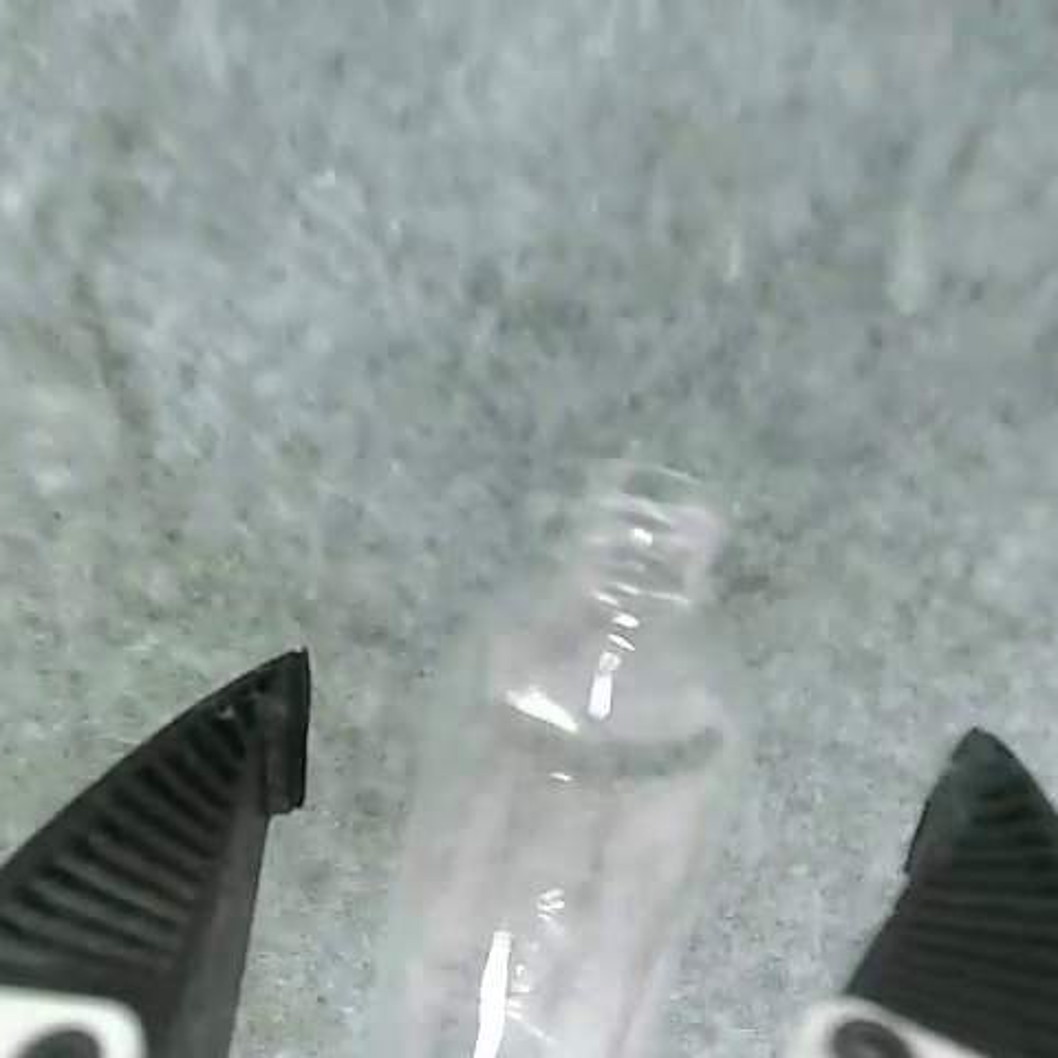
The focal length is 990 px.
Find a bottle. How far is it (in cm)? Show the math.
Pixel: (576, 772)
Edge pixels: (426, 748), (729, 795)
Span in pixels = √((729 - 426)² + (795 - 748)²) = 307 px
Real span ≈ 5.0 cm
Depth = focal length · real span / span in pixels = 990 · 5.0 / 307 = 16.1 cm
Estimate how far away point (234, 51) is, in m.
0.119
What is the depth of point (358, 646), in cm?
14.9
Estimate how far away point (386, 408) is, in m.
0.135
